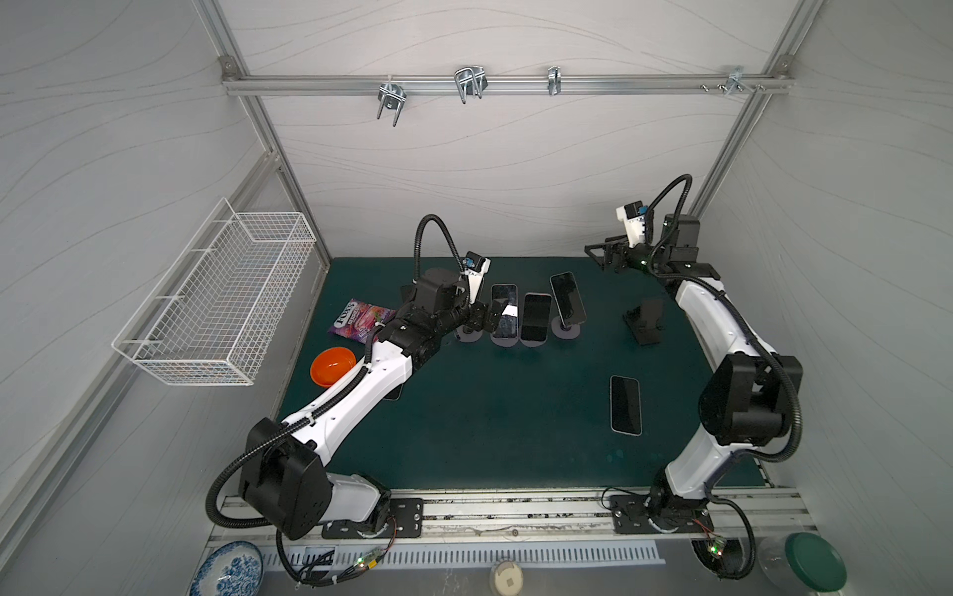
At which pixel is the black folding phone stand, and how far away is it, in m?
(415, 292), 0.591 m
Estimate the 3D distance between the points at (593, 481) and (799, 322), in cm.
56.1
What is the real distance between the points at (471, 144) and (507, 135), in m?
0.10
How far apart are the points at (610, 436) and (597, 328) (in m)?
0.31
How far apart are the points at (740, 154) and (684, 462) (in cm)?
80.5
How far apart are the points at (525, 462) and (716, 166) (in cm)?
93.0
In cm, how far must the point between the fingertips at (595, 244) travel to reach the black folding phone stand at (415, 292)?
48.3
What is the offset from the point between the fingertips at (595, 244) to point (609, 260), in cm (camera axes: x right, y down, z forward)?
0.4, 4.5, -8.5
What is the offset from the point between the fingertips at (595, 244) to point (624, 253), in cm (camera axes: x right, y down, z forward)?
3.3, 3.2, -9.5
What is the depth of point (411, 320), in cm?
61.2
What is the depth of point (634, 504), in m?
0.77
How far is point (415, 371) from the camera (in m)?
0.57
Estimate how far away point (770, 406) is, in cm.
49.7
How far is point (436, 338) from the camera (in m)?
0.61
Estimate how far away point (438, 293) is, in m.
0.58
